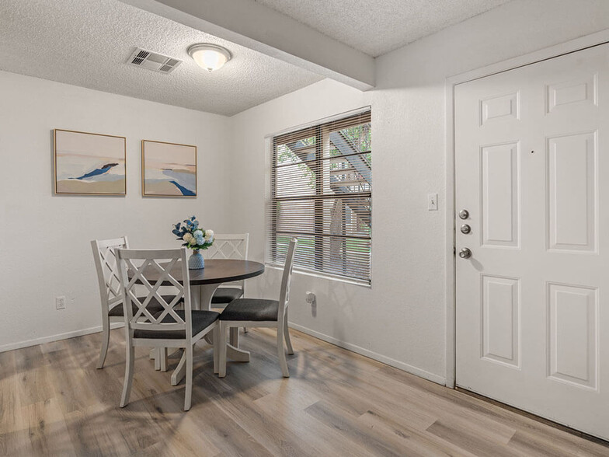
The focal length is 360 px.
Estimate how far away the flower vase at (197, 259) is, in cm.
286.9
